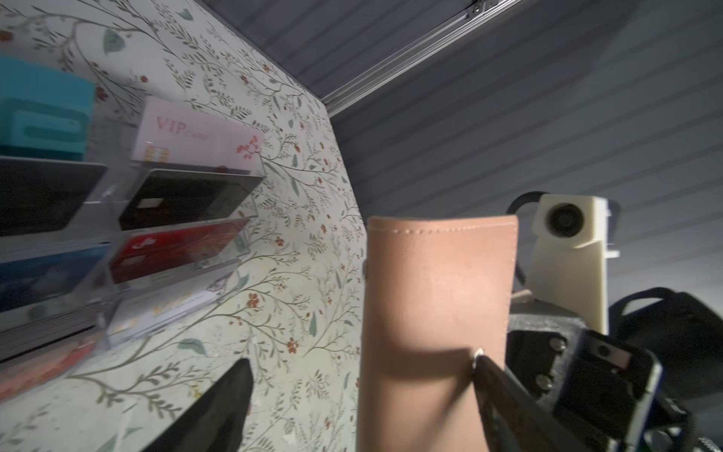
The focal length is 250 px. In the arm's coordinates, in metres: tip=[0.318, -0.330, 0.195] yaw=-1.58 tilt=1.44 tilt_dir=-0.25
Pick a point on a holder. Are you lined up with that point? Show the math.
Holder: at (438, 305)
Going straight down, the gripper lands at: (99, 436)
Error right in the image ≈ -0.017 m, ignoring height (the point only appears right of the landing spot because of the viewpoint)
Error up in the image ≈ 0.006 m
Image right, in the arm's axes = (cos(yaw), sin(yaw)) = (cos(-1.58), sin(-1.58)) = (-0.009, -1.000)
Image up, in the arm's axes = (-sin(yaw), cos(yaw)) = (1.000, -0.009)
Move = error right × image right + error up × image up = -0.017 × (-0.009, -1.000) + 0.006 × (1.000, -0.009) = (0.006, 0.017) m
Target = tip + move = (0.318, -0.330) + (0.006, 0.017) = (0.324, -0.313) m
Distance to move = √(0.006² + 0.017²) = 0.018 m
Lined up (within 0.02 m)? 0.018 < 0.02, so yes
